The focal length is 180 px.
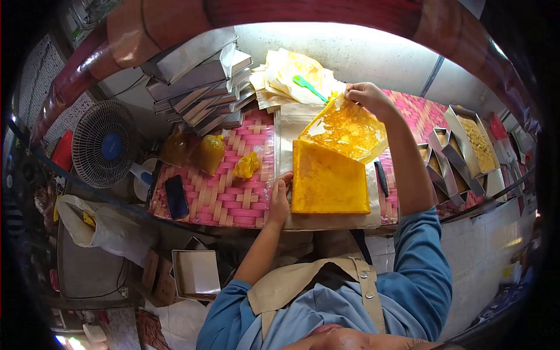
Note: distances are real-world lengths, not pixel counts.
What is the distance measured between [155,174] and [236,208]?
1.232ft

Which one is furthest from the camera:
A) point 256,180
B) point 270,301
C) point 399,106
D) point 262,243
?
point 399,106

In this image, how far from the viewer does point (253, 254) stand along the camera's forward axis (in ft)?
1.28

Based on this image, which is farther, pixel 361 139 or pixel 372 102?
pixel 361 139

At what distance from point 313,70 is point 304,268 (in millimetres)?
708

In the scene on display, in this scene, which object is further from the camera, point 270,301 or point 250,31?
point 250,31

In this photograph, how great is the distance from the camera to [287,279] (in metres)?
0.29

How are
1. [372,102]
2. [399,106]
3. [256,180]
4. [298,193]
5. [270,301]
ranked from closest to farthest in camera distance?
1. [270,301]
2. [372,102]
3. [298,193]
4. [256,180]
5. [399,106]

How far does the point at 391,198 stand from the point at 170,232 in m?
1.31

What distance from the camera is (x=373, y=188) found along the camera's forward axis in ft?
1.59

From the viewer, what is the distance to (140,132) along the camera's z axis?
128.4 centimetres

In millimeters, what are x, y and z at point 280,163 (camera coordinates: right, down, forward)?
(12, -29, 548)

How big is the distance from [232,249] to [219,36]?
886 mm

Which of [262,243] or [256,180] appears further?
[256,180]

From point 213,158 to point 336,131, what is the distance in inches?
14.84

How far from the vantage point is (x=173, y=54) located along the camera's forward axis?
0.28 m

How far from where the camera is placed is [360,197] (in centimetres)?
45.1

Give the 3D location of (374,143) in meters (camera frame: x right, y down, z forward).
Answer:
(0.255, -0.078, 0.410)

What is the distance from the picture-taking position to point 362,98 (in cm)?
29.1

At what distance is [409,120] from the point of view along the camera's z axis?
0.59 metres

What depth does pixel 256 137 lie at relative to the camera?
60.1 cm

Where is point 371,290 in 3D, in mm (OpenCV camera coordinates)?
(144, 178, 200)

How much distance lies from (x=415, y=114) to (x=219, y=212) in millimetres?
903
